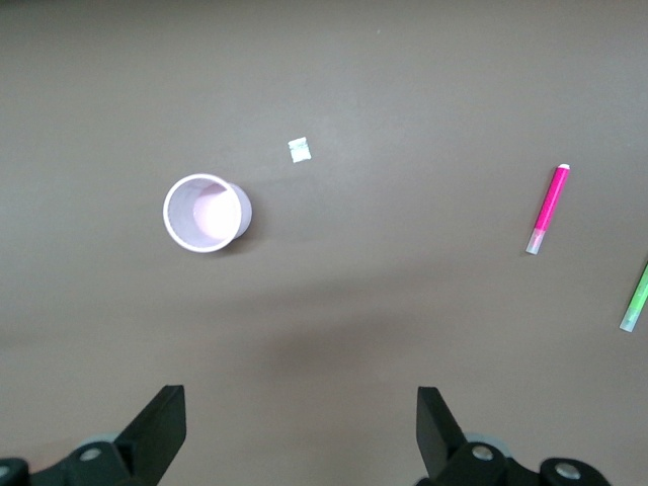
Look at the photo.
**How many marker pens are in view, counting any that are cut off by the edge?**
Two marker pens

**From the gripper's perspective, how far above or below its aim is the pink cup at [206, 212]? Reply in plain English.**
Roughly 3.1 inches up.

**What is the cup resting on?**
The cup is on a grey surface.

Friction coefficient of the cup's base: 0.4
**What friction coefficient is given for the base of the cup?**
0.4

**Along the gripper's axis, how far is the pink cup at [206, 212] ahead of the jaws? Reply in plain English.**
It's 15.0 inches.

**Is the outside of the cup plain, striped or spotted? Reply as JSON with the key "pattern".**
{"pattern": "plain"}

